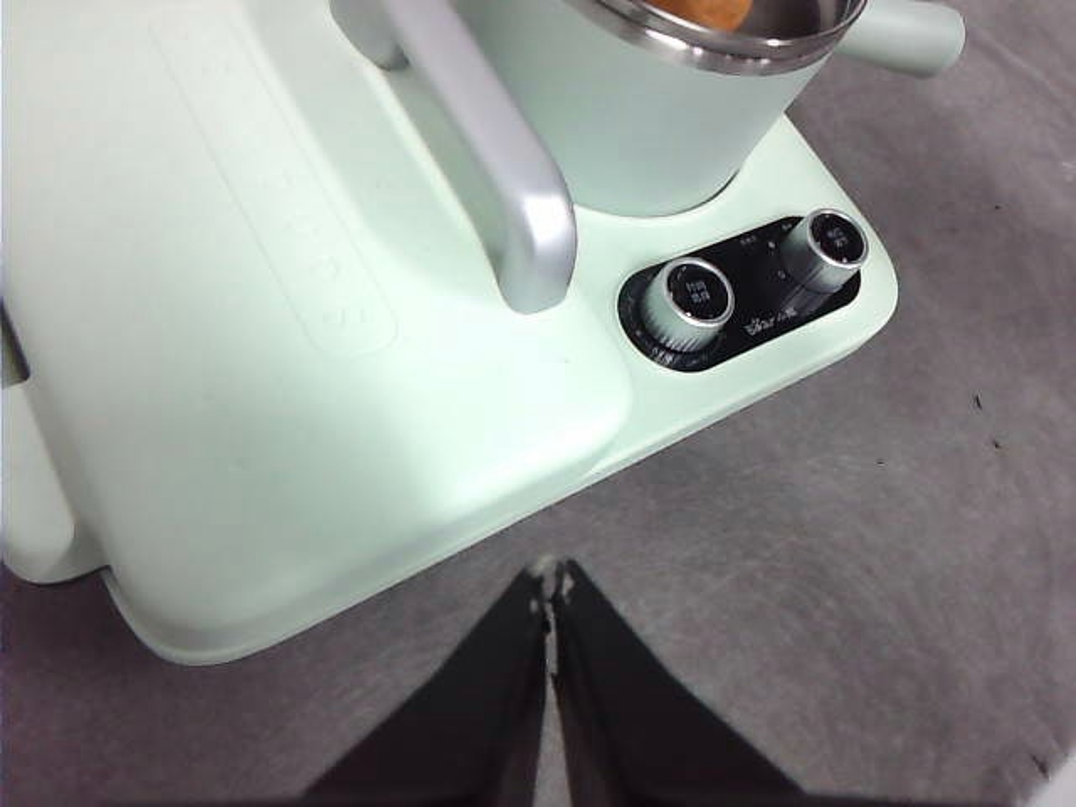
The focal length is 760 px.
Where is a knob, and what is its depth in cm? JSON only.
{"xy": [690, 301], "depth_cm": 29.6}
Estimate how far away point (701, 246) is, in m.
0.335
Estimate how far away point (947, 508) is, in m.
0.387
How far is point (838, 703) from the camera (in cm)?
32.6
